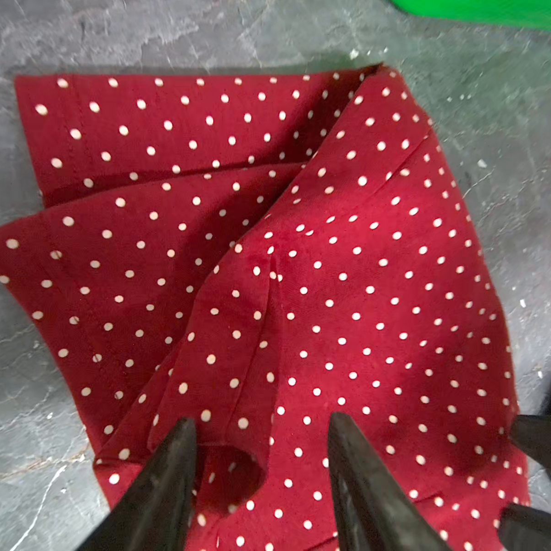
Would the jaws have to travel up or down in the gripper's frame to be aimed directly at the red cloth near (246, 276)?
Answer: Up.
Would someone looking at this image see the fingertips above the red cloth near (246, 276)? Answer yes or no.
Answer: No.
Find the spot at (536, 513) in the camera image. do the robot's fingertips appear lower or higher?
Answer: Higher.
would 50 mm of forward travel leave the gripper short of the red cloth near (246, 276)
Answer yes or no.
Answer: No.
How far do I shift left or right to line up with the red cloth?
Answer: Left by 6 mm.
